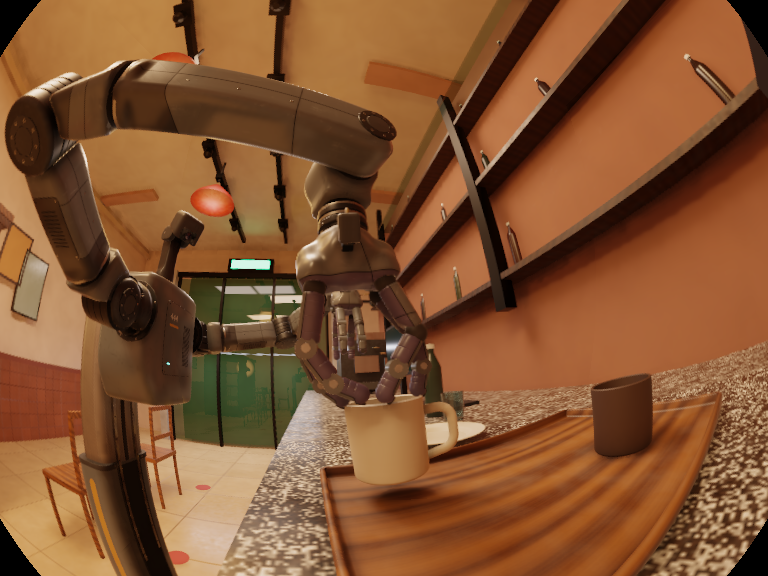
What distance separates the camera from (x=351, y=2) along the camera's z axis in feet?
4.552

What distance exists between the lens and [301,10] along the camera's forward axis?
139.1 cm

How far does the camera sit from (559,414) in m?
0.449

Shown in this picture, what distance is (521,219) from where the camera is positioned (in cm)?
130.4

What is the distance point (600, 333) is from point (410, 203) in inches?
83.57

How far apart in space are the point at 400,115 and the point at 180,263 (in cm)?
554.9

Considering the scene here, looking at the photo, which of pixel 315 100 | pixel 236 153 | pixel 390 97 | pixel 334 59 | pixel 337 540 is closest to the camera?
pixel 337 540

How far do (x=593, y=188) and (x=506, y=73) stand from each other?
101.2cm

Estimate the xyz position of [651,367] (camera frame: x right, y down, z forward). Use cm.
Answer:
(93.5, 27.8, 58.1)

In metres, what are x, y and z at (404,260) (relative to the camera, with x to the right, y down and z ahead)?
(0.238, -0.320, 3.124)

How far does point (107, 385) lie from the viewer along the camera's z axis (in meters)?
0.352

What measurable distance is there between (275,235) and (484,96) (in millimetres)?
4685

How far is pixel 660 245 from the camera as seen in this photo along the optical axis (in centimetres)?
56.8

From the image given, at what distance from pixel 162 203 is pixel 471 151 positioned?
4908 mm

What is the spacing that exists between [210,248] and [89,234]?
6145mm

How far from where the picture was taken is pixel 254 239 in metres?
5.134

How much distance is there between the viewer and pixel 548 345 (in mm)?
1109

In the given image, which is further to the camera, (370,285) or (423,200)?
(423,200)

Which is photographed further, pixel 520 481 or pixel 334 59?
pixel 334 59

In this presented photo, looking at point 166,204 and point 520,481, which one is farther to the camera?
point 166,204

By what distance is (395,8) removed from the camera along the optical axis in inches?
57.98

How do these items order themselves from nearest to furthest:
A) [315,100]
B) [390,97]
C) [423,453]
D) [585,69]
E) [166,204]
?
[315,100] < [423,453] < [585,69] < [390,97] < [166,204]

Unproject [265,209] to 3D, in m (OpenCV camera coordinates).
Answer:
(-2.059, -1.364, 4.252)
